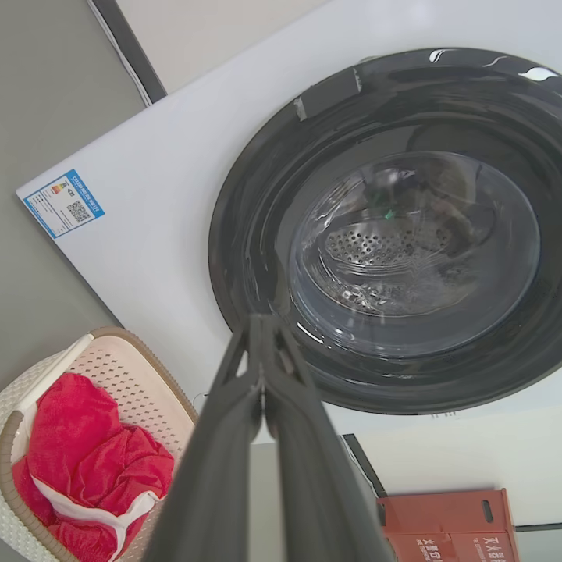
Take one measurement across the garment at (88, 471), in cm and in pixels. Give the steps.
Real span: about 19.9 cm
Edges: (34, 419), (142, 523)
Span in pixels = sqrt((142 - 34)^2 + (523 - 419)^2) = 150 px
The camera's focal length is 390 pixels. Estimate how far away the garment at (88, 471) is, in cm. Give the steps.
Depth = focal length * real span / span in pixels = 390 * 19.9 / 150 = 51.7 cm
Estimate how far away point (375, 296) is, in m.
0.586
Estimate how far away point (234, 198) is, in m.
0.469
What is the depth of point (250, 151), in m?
0.436
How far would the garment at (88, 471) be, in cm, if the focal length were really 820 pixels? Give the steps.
Depth = focal length * real span / span in pixels = 820 * 19.9 / 150 = 108.8 cm
